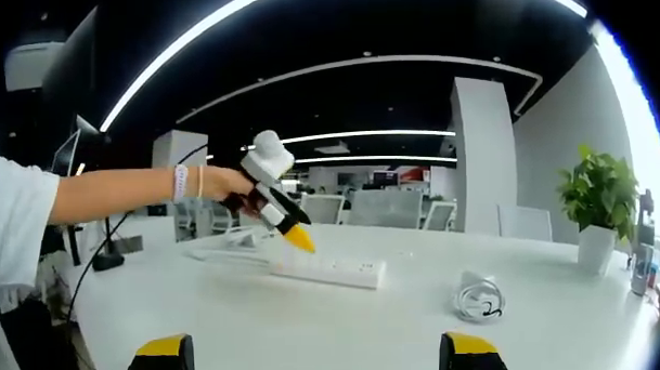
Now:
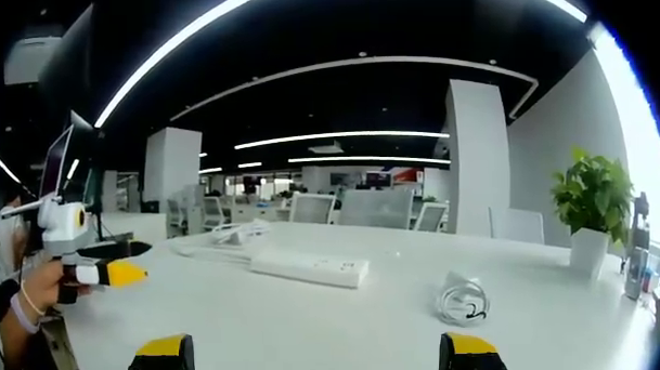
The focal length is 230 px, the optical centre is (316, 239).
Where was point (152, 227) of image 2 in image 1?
[160, 230]
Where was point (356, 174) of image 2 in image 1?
[363, 174]
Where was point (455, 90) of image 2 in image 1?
[460, 88]
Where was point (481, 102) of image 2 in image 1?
[486, 99]
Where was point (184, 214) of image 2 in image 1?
[192, 217]
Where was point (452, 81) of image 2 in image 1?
[457, 79]
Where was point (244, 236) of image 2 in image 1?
[258, 238]
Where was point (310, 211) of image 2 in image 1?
[319, 212]
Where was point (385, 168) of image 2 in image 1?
[391, 167]
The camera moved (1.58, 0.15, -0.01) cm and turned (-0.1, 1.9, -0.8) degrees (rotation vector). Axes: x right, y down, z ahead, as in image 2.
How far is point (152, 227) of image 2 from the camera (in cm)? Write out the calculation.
Same point in image 1: (160, 230)
Lens distortion: too large to triangulate
Estimated depth: about 175.9 cm
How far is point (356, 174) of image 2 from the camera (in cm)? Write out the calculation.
Same point in image 1: (363, 174)
Lens distortion: small
Corrected for the turn = (363, 174) rotated by (0.1, -1.9, 0.8) degrees = (356, 175)
Disparity in y = 175 - 174 = 1 px, too small to triangulate
Estimated depth: about 454.1 cm
